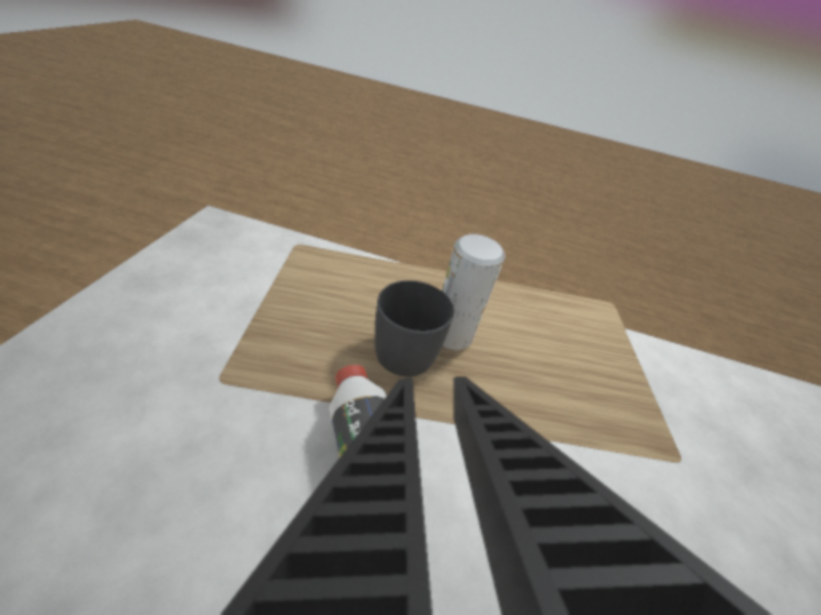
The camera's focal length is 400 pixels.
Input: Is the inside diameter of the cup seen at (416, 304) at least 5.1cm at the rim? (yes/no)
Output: Yes.
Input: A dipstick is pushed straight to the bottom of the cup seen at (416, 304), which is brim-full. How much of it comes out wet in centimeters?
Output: 7.3cm.
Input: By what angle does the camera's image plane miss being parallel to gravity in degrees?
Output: 41°.
